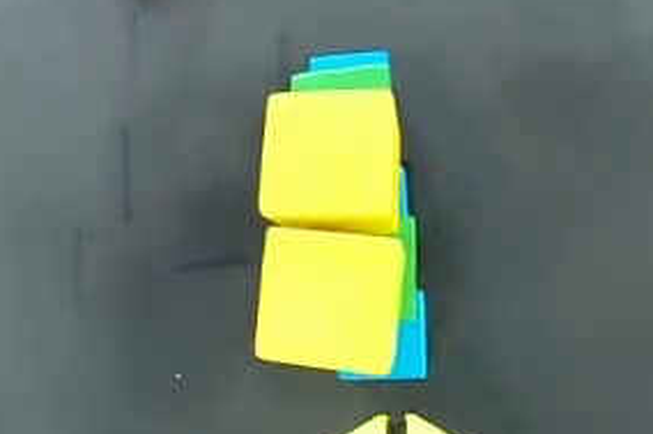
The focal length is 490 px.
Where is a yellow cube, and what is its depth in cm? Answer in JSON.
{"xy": [329, 285], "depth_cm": 10.5}
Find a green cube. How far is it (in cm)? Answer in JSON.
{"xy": [350, 76], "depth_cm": 14.2}
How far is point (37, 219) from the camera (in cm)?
20.6
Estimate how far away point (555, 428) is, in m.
0.181
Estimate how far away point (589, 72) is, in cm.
19.9
